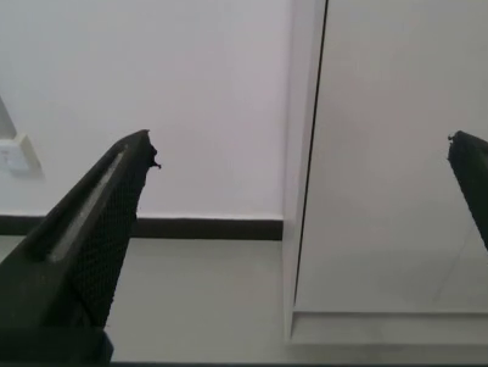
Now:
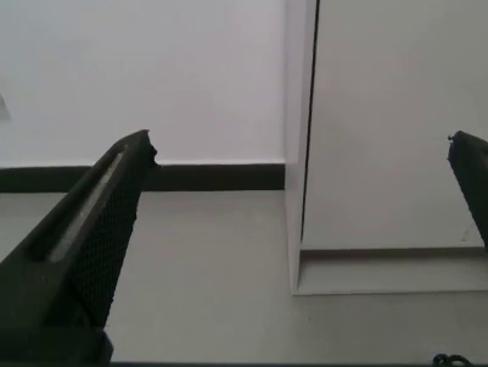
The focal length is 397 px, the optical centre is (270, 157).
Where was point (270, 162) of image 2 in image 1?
[270, 218]
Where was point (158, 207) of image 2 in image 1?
[171, 253]
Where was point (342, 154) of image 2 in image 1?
[329, 250]
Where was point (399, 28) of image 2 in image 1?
[375, 176]
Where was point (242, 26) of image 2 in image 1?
[251, 116]
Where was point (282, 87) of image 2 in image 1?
[283, 162]
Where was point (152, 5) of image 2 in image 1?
[175, 98]
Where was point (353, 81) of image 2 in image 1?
[339, 206]
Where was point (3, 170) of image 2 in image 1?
[35, 217]
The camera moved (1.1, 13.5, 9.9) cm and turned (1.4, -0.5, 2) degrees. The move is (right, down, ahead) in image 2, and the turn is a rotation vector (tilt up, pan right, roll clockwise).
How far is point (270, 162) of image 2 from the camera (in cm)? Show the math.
Same point in image 1: (270, 218)
Lens distortion: small
Corrected for the turn = (270, 218) rotated by (-1.4, 0.5, -2) degrees = (276, 228)
Shift in y = 228 - 162 = 66 px
Pixels from centre = 228 - 157 = 71 px
Depth = (focal length * move down - pixels from centre * move ahead) / shift = (397 * 13.5 - 71 * 9.9) / 66 = (5359.5 - 702.9) / 66 = 4656.6 / 66 = 70.6 cm
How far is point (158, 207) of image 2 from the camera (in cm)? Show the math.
Same point in image 1: (171, 253)
Lens distortion: small
Corrected for the turn = (171, 253) rotated by (-1.4, 0.5, -2) degrees = (178, 266)
Shift in y = 266 - 207 = 59 px
Pixels from centre = 266 - 157 = 109 px
Depth = (focal length * move down - pixels from centre * move ahead) / shift = (397 * 13.5 - 109 * 9.9) / 59 = (5359.5 - 1079.1) / 59 = 4280.4 / 59 = 72.5 cm
